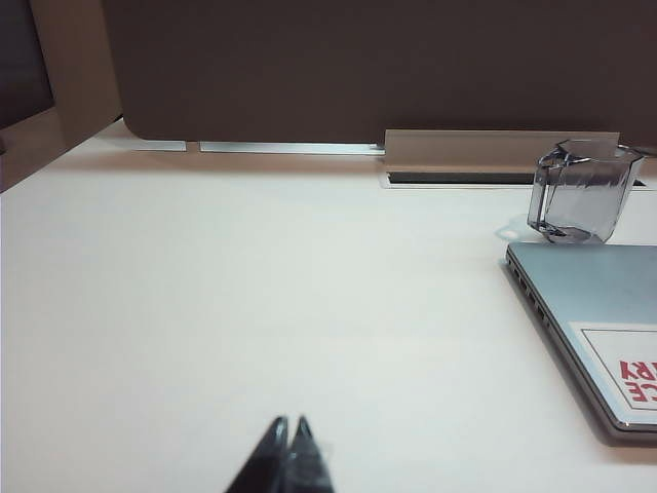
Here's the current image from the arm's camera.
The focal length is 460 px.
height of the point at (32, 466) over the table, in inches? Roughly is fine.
0 inches
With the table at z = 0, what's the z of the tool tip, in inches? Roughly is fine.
6 inches
